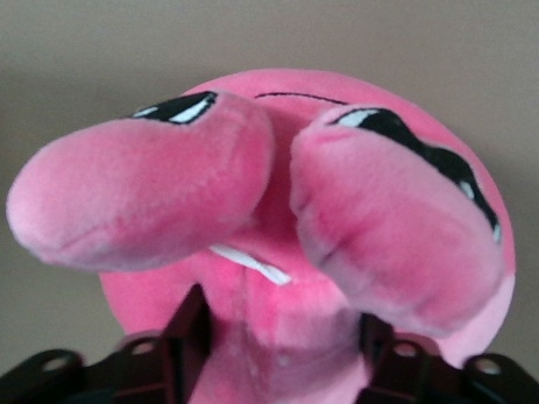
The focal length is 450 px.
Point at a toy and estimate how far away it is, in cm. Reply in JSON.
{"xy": [302, 192], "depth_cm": 12.0}
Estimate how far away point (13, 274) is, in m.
0.294
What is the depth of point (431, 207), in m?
0.110
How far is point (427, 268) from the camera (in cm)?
10.5
